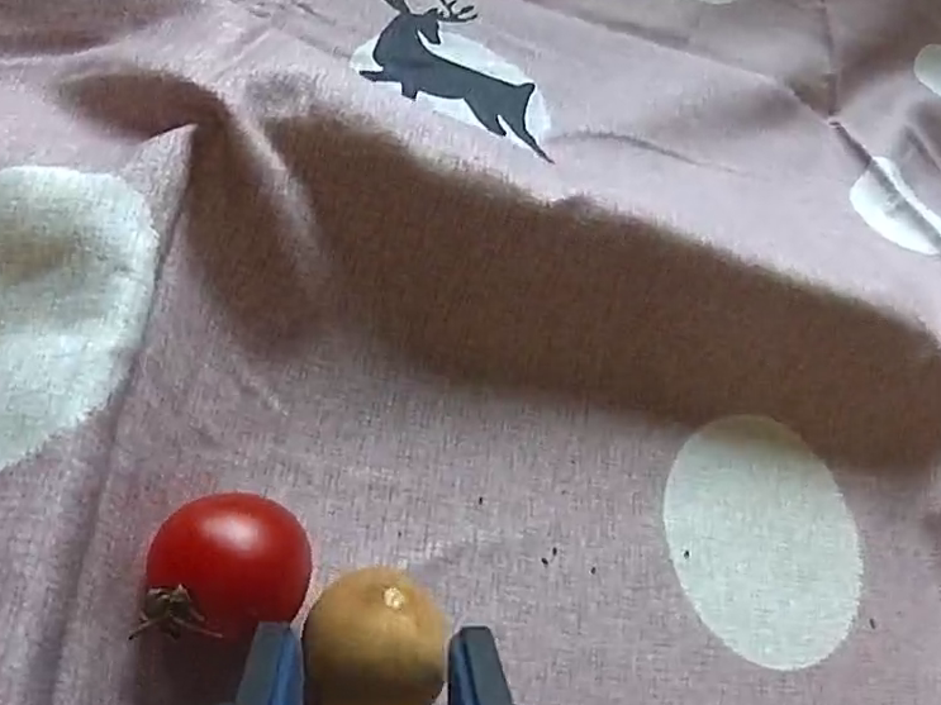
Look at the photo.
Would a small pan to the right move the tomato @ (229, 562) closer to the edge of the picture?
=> yes
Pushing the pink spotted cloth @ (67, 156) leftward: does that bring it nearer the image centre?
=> no
